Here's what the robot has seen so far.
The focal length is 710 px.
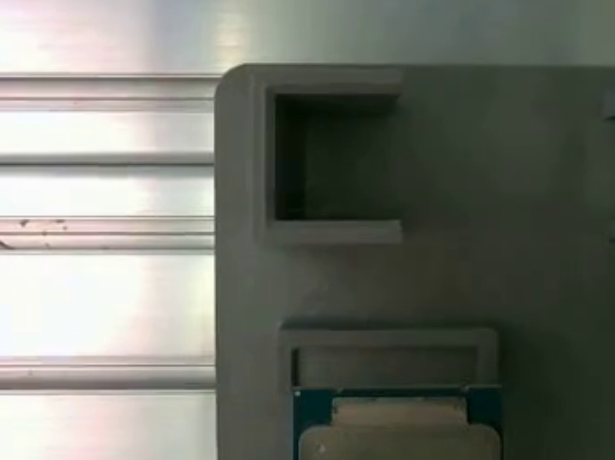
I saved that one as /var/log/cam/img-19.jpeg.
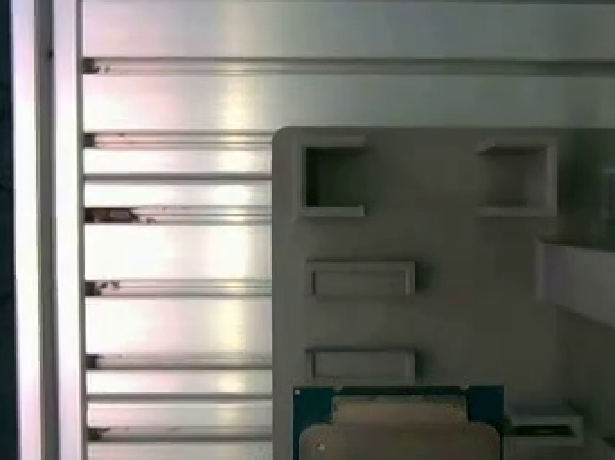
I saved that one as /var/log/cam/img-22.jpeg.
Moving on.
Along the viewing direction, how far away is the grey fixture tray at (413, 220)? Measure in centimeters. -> 37.2
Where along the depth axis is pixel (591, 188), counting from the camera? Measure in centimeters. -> 36.8
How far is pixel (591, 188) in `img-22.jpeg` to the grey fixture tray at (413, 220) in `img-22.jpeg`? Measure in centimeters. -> 9.7
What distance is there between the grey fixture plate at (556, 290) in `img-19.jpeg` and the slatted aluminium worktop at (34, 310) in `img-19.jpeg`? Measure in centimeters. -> 14.6
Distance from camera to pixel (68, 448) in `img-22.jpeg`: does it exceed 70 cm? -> No
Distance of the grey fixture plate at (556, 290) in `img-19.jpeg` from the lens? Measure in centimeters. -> 19.3
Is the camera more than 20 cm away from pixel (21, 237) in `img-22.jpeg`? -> Yes
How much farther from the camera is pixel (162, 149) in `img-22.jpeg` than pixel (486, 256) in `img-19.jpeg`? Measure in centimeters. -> 19.0
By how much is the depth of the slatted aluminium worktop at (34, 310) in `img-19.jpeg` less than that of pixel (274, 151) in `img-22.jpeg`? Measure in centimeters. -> 17.0
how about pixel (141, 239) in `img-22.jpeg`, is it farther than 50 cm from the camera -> No
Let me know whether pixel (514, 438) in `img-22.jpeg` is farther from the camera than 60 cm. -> No
